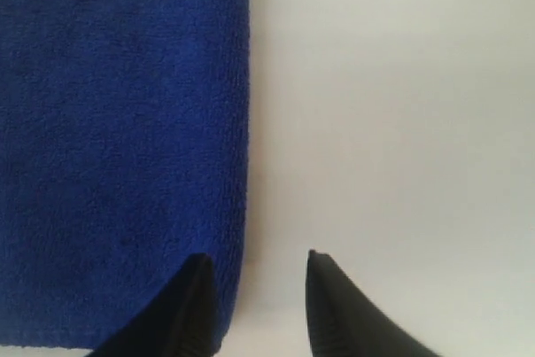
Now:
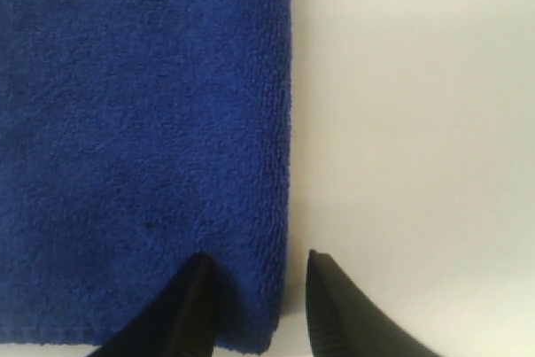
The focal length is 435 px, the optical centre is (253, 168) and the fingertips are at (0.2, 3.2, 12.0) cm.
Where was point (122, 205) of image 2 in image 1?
[101, 225]
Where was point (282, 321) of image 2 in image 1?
[231, 326]
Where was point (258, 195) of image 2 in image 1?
[218, 216]
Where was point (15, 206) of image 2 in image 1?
[7, 224]
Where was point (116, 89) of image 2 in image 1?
[99, 126]
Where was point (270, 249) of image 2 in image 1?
[227, 262]
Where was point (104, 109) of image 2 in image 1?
[88, 142]
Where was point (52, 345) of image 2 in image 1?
[33, 347]
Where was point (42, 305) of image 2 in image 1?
[26, 310]
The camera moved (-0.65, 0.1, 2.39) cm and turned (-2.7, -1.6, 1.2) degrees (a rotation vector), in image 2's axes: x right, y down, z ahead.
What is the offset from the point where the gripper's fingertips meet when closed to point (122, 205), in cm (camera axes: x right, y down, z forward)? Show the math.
In image 1: (101, 225)
Lens distortion: small
Without the rotation = (101, 225) rotated by (2.7, 1.6, -1.2) degrees = (116, 207)
Disparity in x = 116 − 122 = -6 px, too small to triangulate
Depth by eye ≈ 12.3 cm
Right of the camera = (x − centre x) × depth ÷ focal length = (122 − 253) × 12.3 ÷ 435 = -3.7 cm
Down from the camera = (y − centre y) × depth ÷ focal length = (205 − 168) × 12.3 ÷ 435 = 1.0 cm
From the fingertips = (right, down, depth) − fingertips = (-3.7, 1.0, 12.3) − (0.2, 3.2, 12.0) = (-3.9, -2.2, 0.3) cm
Between the fingers? no
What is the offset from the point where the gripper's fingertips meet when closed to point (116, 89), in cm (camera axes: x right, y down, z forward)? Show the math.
In image 1: (99, 126)
Lens distortion: too large to triangulate
Depth by eye ≈ 12.5 cm
Right of the camera = (x − centre x) × depth ÷ focal length = (116 − 253) × 12.5 ÷ 435 = -3.9 cm
Down from the camera = (y − centre y) × depth ÷ focal length = (89 − 168) × 12.5 ÷ 435 = -2.3 cm
From the fingertips = (right, down, depth) − fingertips = (-3.9, -2.3, 12.5) − (0.2, 3.2, 12.0) = (-4.1, -5.5, 0.5) cm
Between the fingers? no
